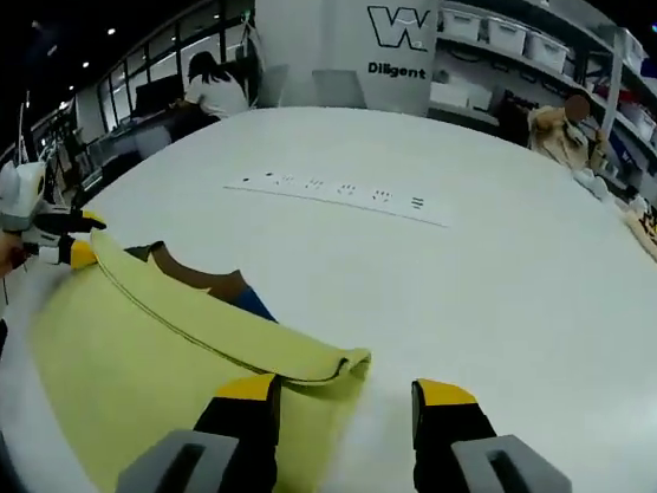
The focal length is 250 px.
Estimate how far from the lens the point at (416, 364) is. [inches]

5.2 in.

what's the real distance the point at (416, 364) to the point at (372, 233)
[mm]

129 mm.

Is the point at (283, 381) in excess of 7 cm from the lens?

Yes.

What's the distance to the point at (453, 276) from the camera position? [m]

0.186 m.

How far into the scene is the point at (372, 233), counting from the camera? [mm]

230 mm.

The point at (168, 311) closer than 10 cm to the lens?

No.

